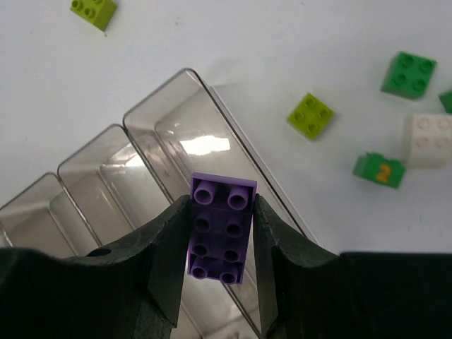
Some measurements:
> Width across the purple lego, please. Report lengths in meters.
~0.029 metres
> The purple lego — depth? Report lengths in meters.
~0.139 metres
